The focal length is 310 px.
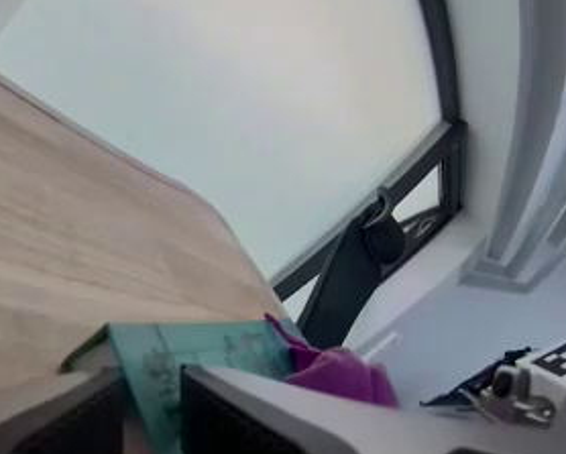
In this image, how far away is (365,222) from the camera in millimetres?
971

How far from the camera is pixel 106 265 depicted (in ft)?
0.595

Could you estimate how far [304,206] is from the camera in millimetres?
1376

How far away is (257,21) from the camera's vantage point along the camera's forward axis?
743 mm

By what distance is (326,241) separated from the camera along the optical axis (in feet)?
5.148

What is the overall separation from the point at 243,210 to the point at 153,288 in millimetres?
976

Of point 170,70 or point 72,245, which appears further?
point 170,70

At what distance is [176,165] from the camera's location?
0.886 m

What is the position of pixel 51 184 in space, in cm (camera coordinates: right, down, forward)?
(-16.7, -3.3, 18.0)

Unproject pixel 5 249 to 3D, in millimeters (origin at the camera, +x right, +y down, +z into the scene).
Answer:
(-134, 13, 109)

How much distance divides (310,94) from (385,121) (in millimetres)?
448

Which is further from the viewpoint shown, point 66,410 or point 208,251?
point 208,251

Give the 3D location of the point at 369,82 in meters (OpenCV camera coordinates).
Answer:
(0.334, -0.502, 1.115)

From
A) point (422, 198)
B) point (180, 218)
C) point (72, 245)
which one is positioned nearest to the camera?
point (72, 245)

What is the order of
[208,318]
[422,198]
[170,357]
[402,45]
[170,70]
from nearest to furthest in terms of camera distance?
[170,357], [208,318], [170,70], [402,45], [422,198]

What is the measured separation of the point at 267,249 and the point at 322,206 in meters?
0.310

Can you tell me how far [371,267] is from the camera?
1078 millimetres

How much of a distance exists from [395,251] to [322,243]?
1.679 ft

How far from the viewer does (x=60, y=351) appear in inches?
4.23

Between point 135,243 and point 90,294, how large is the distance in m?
0.091

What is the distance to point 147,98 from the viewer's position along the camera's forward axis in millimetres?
701

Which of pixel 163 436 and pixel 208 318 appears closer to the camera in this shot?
pixel 163 436

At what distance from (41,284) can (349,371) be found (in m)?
0.179
